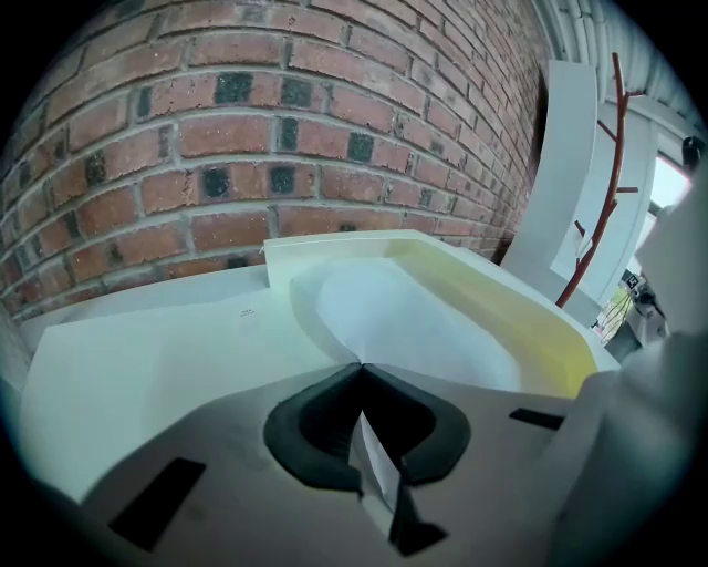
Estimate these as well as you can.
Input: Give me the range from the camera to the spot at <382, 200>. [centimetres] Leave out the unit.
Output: 27.5
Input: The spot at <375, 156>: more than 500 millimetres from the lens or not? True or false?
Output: false
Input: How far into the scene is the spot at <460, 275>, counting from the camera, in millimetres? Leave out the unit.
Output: 173
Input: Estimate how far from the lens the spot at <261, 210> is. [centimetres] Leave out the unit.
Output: 19.3
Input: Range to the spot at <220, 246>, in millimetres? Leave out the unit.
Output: 186
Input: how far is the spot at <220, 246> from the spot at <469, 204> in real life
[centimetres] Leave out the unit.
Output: 59.2
